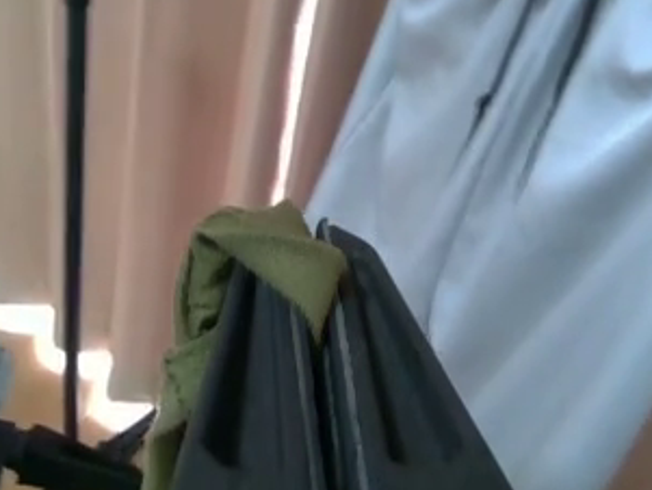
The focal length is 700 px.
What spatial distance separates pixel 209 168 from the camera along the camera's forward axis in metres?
0.835

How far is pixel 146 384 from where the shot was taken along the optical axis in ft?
3.481

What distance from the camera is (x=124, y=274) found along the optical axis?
98.8cm

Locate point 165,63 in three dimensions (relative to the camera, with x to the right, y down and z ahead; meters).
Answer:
(-0.178, -0.199, 0.771)

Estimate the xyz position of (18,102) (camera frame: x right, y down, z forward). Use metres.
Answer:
(-0.420, -0.194, 0.930)

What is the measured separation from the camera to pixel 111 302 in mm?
1052

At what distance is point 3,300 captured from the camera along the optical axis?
1176 mm

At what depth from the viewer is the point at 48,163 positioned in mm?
959

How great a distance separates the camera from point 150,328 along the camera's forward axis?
3.255 ft

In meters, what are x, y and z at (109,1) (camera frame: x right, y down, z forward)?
(-0.251, -0.282, 0.804)

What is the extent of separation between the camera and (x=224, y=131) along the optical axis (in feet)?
2.611

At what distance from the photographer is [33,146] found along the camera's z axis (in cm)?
95.7
